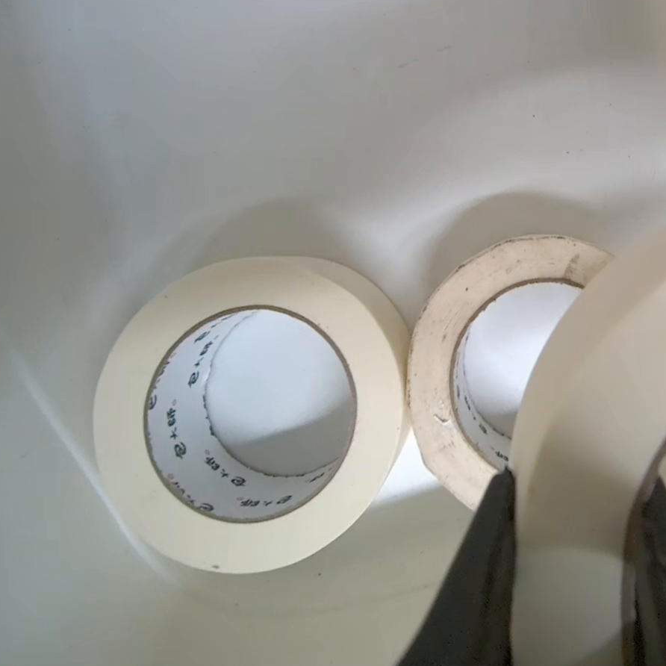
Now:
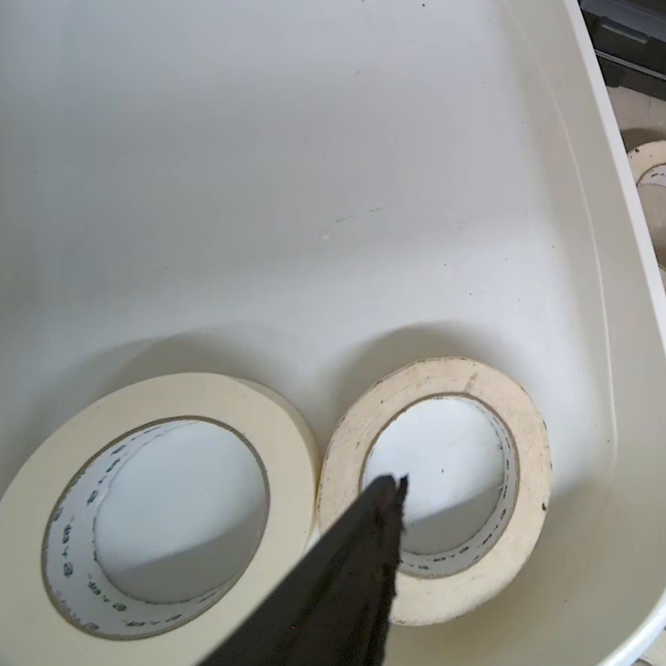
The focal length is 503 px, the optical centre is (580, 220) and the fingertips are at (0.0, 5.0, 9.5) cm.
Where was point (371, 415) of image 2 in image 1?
[455, 305]
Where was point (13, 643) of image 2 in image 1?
[138, 520]
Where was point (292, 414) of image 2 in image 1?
[370, 301]
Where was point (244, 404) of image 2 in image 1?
[315, 292]
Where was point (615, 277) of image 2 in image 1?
out of view
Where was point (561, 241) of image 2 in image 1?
out of view
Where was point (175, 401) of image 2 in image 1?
[243, 289]
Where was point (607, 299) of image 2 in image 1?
out of view
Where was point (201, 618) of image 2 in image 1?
[310, 504]
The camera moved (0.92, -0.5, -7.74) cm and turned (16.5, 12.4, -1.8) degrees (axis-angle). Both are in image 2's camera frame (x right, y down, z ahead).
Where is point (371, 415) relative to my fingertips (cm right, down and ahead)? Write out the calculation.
Same point in image 1: (455, 305)
Lens distortion: small
With the camera's turn undone = (455, 305) rotated by (-16.5, -12.4, 1.8) degrees = (304, 476)
Shift in x = 304 - 371 = -67 px
Pixels from centre = 304 - 580 = -276 px
Depth = (focal length · move right - pixels from centre · move ahead) / shift = (503 · 0.92 - (-276) · (-7.74)) / (-67) = (462.76 - 2136.24) / (-67) = -1673.48 / (-67) = 25.0 cm
Right of the camera ≈ -10.4 cm
Down from the camera ≈ 9.1 cm
Offset = (right, down, depth) - fingertips = (-10.4, 9.1, 25.0) - (0.0, 5.0, 9.5) = (-10.4, 4.1, 15.5) cm
Between the fingers? no
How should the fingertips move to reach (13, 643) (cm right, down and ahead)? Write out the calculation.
Same point in image 1: (138, 520)
Lens distortion: small
With the camera's turn undone = (138, 520) rotated by (-16.5, -12.4, 1.8) degrees = (-346, 906)
Shift in x = -346 - 13 = -359 px
Pixels from centre = -346 - 580 = -926 px
Depth = (focal length · move right - pixels from centre · move ahead) / shift = (503 · 0.92 - (-926) · (-7.74)) / (-359) = (462.76 - 7167.24) / (-359) = -6704.48 / (-359) = 18.7 cm
Right of the camera ≈ -21.2 cm
Down from the camera ≈ 14.8 cm
Offset = (right, down, depth) - fingertips = (-21.2, 14.8, 18.7) - (0.0, 5.0, 9.5) = (-21.2, 9.8, 9.2) cm
Between the fingers? no
